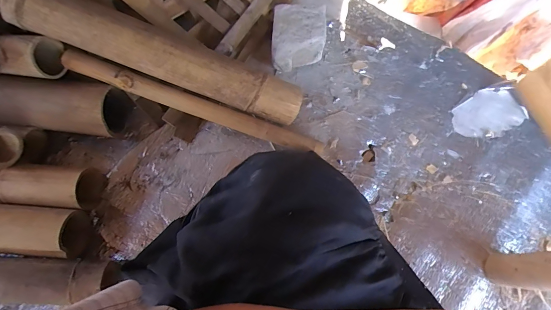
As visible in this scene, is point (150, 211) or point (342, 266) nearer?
point (342, 266)

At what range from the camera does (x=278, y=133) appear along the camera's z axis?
603 millimetres

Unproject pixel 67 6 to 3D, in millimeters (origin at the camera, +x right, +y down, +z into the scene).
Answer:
(-347, -248, 514)

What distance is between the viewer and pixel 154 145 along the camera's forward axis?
645mm

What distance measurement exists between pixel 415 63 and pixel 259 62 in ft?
1.187

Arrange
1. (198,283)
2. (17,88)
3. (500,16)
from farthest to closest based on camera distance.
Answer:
(500,16) > (17,88) > (198,283)

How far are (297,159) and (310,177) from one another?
41 mm

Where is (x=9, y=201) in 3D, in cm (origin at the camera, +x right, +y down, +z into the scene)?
(-46.9, 8.3, 54.1)

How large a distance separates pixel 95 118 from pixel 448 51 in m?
0.794

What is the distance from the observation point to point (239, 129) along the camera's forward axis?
62.7 cm

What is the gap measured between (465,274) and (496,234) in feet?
0.335

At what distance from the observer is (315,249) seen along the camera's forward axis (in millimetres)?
435

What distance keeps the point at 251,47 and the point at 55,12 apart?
1.243 feet

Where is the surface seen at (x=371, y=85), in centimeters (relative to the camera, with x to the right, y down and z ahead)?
(21.7, -15.9, 69.8)

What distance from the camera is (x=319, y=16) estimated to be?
2.165 feet

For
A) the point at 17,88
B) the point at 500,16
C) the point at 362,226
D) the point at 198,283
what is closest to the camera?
the point at 198,283

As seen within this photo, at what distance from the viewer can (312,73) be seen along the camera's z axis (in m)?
0.706

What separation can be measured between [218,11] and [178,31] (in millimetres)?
102

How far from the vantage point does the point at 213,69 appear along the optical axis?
22.42 inches

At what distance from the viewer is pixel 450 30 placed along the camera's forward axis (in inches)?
45.23

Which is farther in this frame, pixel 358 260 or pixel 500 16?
pixel 500 16

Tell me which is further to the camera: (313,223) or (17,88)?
(17,88)

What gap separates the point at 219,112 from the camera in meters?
0.625
